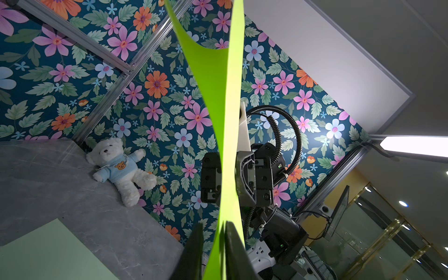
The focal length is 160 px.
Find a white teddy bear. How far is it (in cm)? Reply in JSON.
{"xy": [119, 169], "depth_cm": 68.7}
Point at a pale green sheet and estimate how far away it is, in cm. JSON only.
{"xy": [47, 255], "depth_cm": 37.7}
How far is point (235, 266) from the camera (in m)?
0.06
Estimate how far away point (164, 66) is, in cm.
74.4
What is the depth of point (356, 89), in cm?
72.5
